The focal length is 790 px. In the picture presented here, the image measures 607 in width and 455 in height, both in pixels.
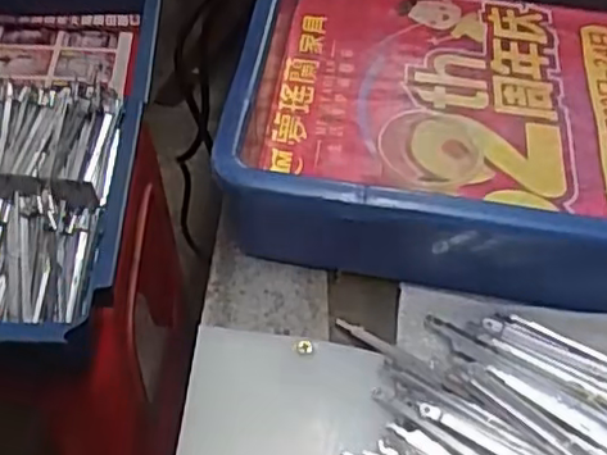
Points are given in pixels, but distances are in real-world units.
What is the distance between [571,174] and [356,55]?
15.2 cm

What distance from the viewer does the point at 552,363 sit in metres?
0.360

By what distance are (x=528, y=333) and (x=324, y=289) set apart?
0.100 meters

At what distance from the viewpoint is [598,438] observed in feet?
1.095

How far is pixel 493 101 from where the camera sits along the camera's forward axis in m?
0.491

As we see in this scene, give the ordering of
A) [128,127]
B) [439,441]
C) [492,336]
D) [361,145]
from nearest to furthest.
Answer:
1. [439,441]
2. [492,336]
3. [361,145]
4. [128,127]

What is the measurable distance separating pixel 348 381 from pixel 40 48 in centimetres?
51.3

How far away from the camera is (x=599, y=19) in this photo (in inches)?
21.20

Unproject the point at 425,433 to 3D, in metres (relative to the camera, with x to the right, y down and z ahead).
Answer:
(0.051, 0.088, 0.338)

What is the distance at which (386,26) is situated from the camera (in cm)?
53.0

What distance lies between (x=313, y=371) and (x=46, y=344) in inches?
7.71

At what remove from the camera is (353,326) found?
382 millimetres

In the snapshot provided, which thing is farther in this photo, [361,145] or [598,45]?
[598,45]

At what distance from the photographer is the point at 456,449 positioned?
333 millimetres

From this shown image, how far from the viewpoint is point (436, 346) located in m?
0.376

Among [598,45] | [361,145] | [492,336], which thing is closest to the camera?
[492,336]

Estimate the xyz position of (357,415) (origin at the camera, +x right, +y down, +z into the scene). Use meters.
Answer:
(0.023, 0.082, 0.344)

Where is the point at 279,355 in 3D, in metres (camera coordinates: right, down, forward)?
(-0.012, 0.059, 0.365)

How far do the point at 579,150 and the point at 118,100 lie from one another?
32.2 centimetres

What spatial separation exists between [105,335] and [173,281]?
0.286 m

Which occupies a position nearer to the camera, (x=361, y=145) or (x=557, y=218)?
(x=557, y=218)

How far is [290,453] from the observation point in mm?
332

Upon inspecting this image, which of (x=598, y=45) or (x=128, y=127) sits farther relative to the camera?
(x=128, y=127)
